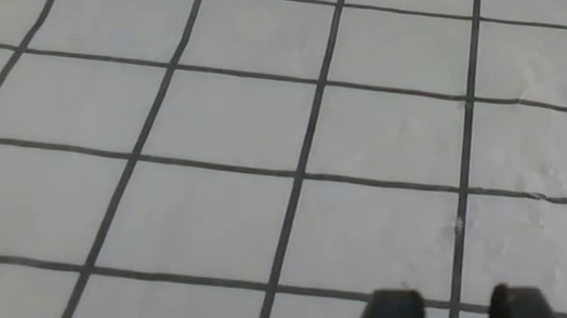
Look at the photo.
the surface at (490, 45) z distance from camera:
323 mm
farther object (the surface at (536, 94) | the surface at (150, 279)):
The surface at (536, 94)
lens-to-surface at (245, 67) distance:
318 mm
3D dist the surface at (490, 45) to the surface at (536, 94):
26 mm
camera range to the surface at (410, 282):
259 mm
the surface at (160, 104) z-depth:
308 mm
